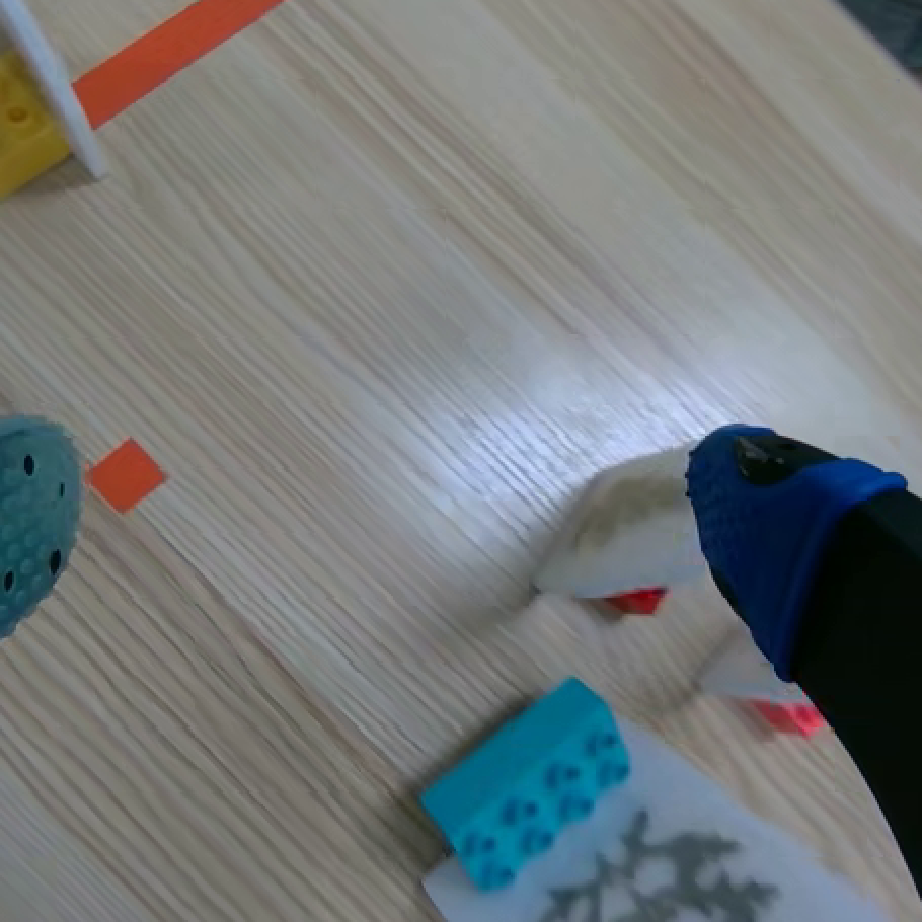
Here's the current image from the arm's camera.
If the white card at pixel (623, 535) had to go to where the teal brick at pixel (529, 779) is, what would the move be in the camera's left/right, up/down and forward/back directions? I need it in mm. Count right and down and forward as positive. -30, 74, -7
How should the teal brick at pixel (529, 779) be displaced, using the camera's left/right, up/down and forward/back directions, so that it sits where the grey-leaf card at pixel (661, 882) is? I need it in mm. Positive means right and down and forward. 38, 26, -11
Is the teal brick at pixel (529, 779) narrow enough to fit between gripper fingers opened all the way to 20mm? Nope.
